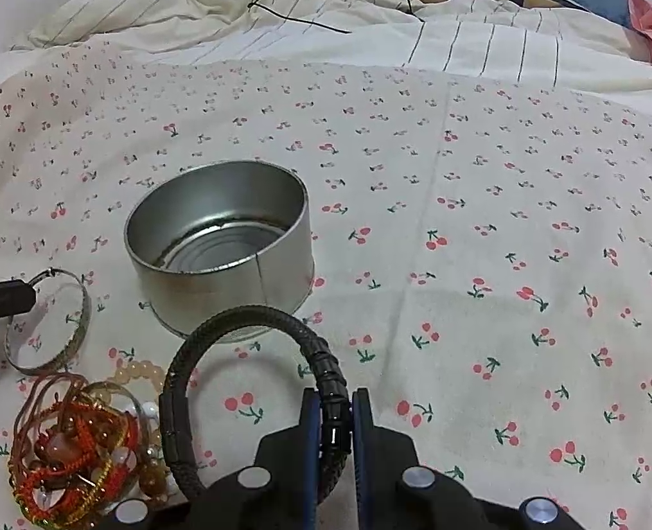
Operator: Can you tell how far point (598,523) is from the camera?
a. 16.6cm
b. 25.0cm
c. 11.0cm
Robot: c
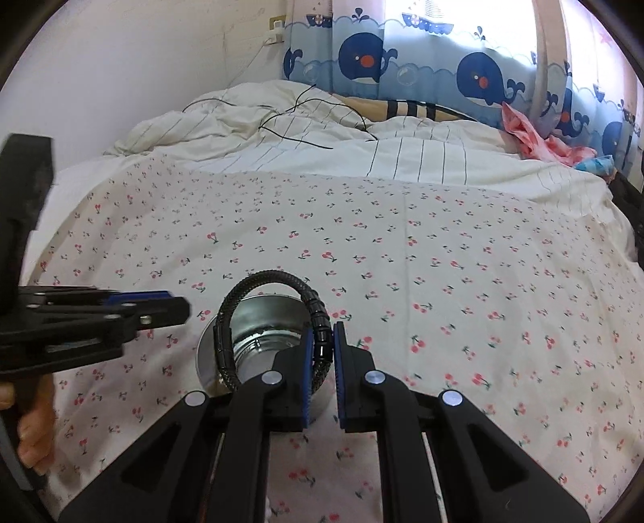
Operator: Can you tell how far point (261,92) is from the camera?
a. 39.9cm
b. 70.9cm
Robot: b
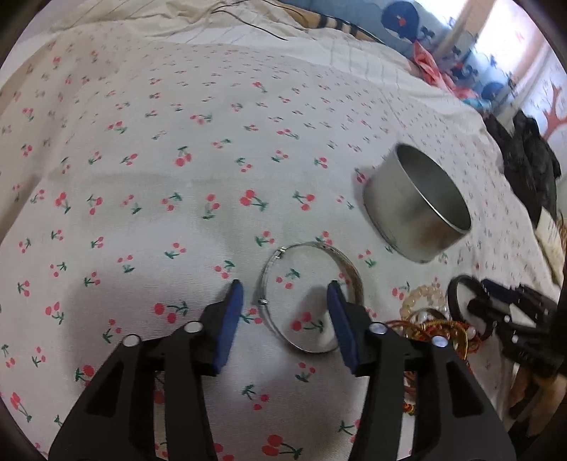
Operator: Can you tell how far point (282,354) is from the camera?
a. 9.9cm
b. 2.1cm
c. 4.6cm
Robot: a
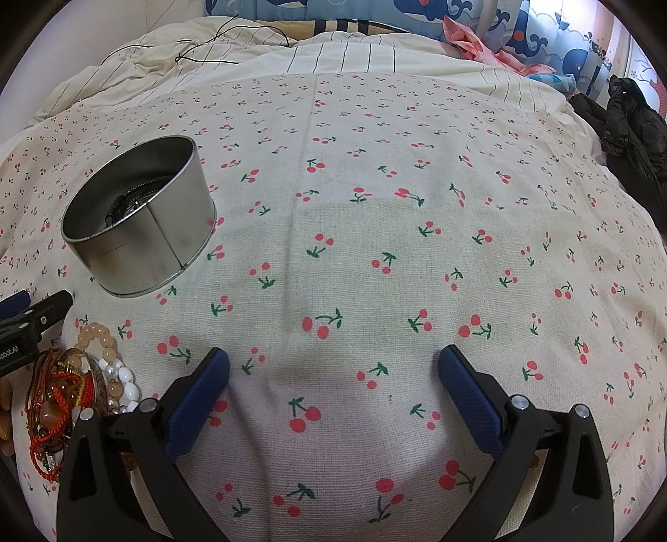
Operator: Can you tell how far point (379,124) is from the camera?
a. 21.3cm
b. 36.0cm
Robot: a
